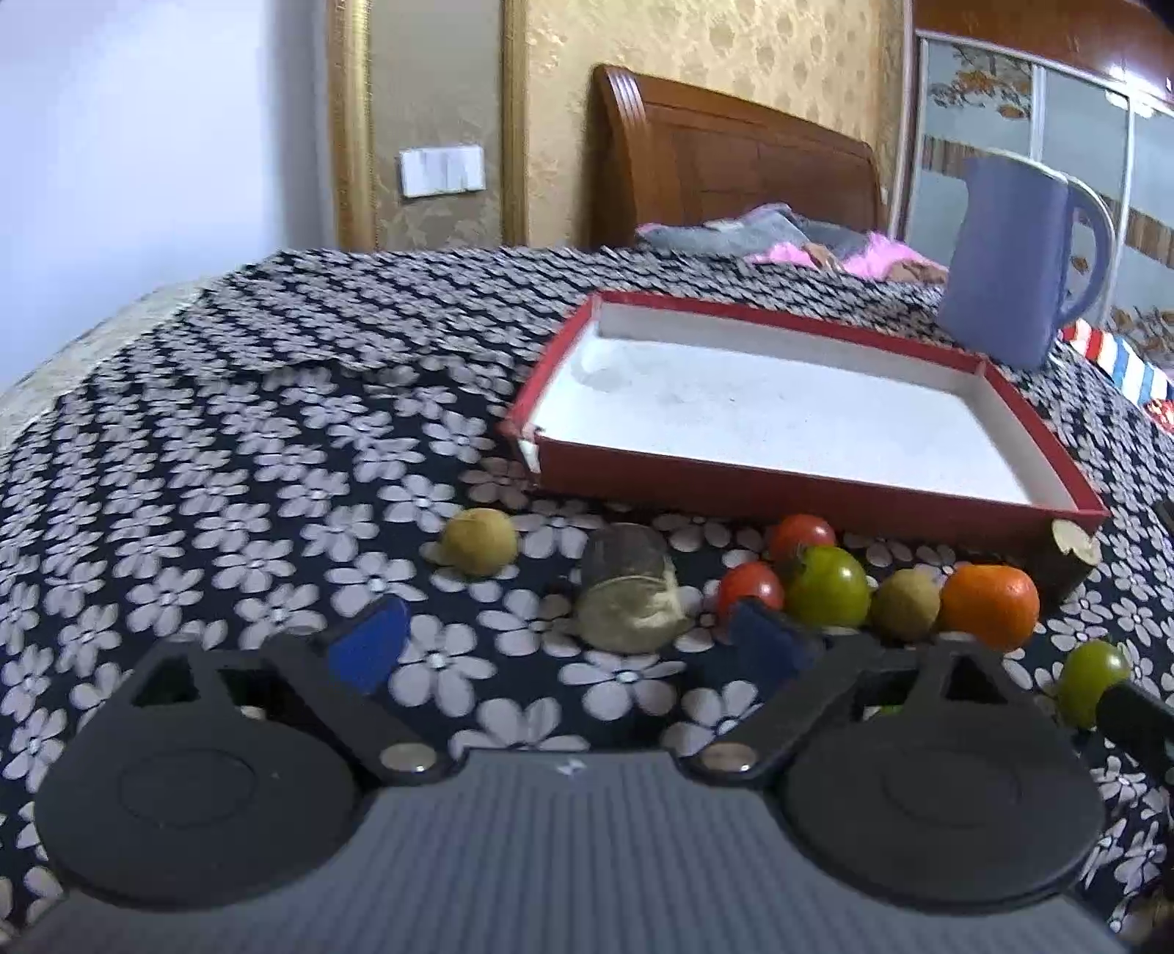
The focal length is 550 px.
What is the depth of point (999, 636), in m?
0.15
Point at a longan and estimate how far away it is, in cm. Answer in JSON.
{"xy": [478, 544], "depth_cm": 19.9}
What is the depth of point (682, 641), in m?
0.18
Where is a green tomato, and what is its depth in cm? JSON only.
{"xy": [830, 595], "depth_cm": 16.7}
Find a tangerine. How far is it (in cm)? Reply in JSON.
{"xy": [991, 605], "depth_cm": 14.9}
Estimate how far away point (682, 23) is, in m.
1.11
